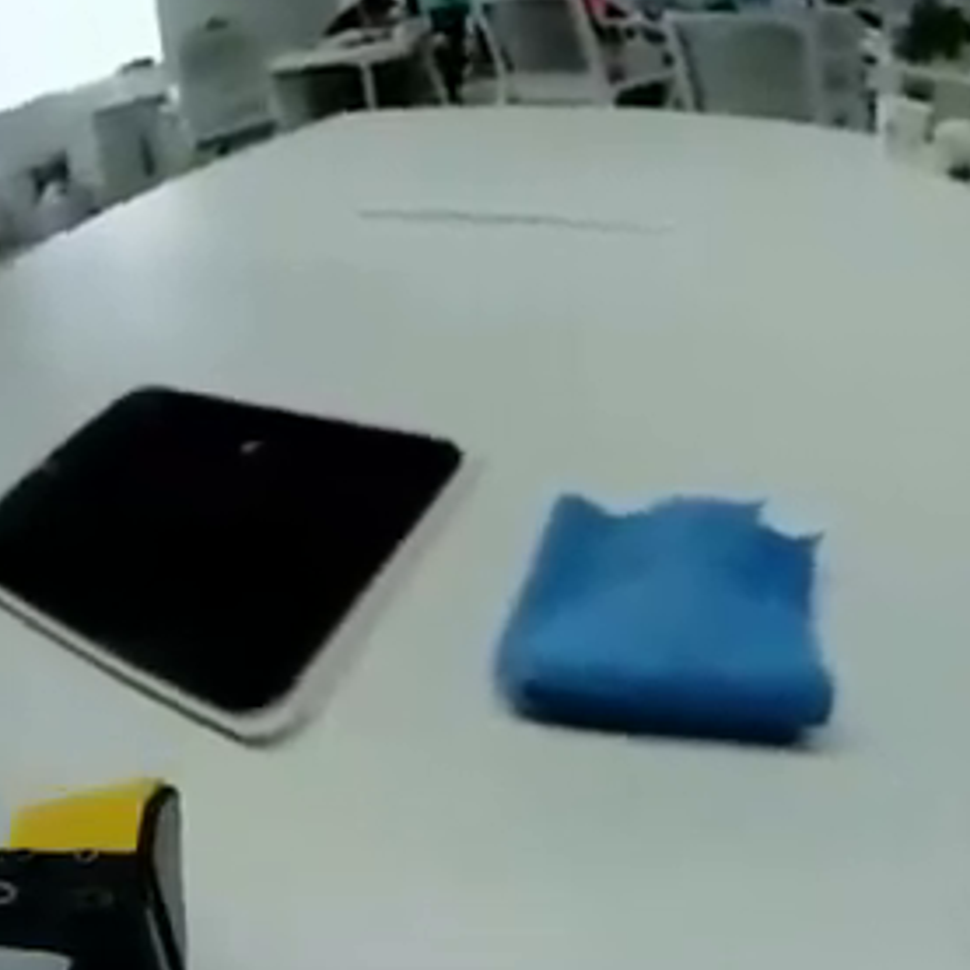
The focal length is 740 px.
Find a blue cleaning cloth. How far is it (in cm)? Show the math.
Pixel: (660, 621)
Opposite edges: (516, 602), (813, 626)
Size in pixels = sqrt((813 - 516)^2 + (626 - 602)^2) = 298 px
Actual size: about 9.8 cm
Distance = focal length * actual size / size in pixels = 740 * 9.8 / 298 = 24.3 cm
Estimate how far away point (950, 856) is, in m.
0.17
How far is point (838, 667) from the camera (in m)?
0.22
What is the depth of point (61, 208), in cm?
380.0
